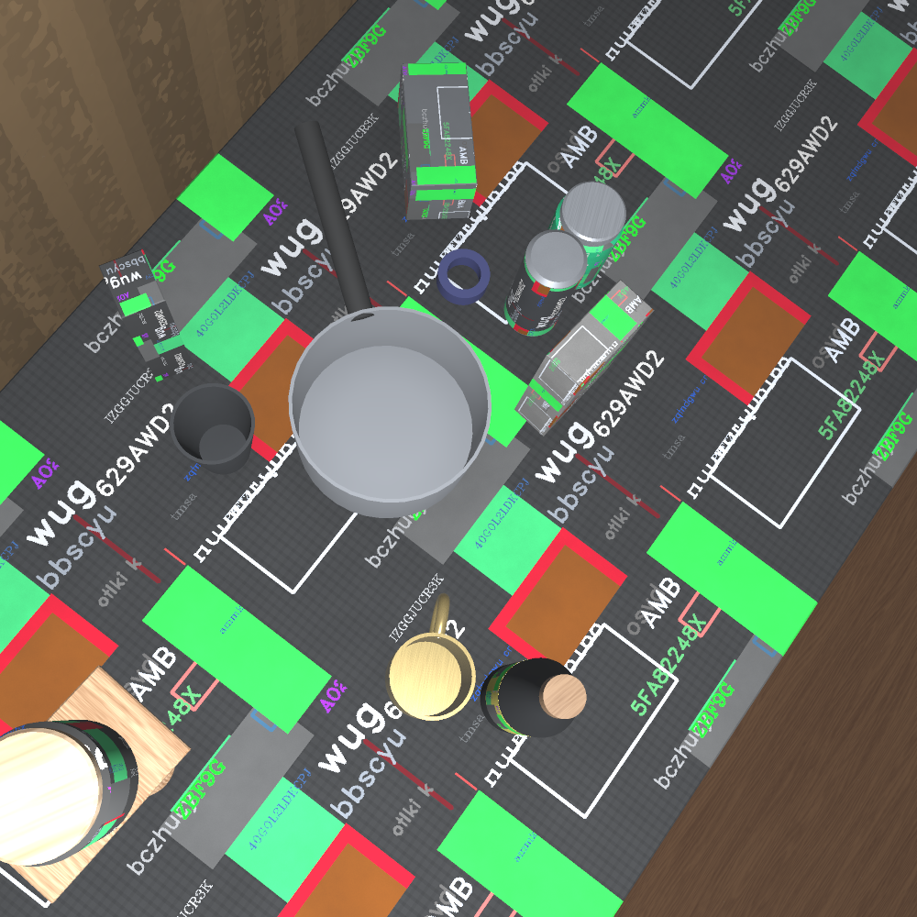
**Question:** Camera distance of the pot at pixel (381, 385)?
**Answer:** Looks like 1.039 m.

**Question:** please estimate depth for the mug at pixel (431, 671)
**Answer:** 0.989 m from the camera.

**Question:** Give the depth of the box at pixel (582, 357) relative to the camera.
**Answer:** The box at pixel (582, 357) sits about 0.890 m away.

